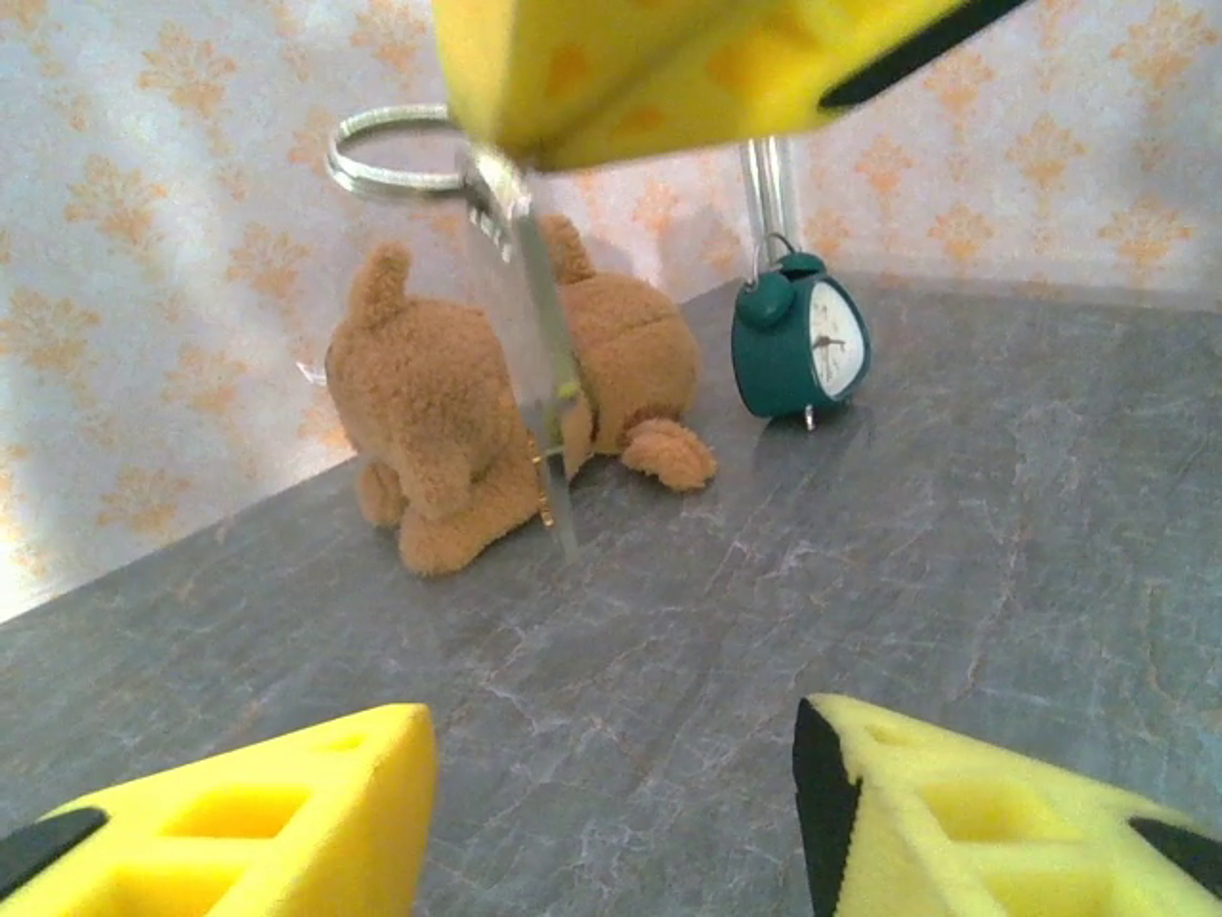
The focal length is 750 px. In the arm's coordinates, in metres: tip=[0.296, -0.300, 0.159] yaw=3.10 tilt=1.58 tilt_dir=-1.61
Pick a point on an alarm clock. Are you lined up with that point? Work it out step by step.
Alarm clock: pixel (799, 335)
Going straight down, the gripper lands: below the image
Error right in the image ≈ 0.094 m
Error up in the image ≈ 0.356 m
Image right, in the arm's axes = (cos(yaw), sin(yaw)) = (cos(3.10), sin(3.10)) = (-0.999, 0.042)
Image up, in the arm's axes = (-sin(yaw), cos(yaw)) = (-0.042, -0.999)
Move = error right × image right + error up × image up = 0.094 × (-0.999, 0.042) + 0.356 × (-0.042, -0.999) = (-0.109, -0.352) m
Target = tip + move = (0.296, -0.300) + (-0.109, -0.352) = (0.187, -0.652) m
Distance to move = √((-0.109)² + (-0.352)²) = 0.368 m
Lined up (within 0.02 m)? 0.368 ≥ 0.02, so no
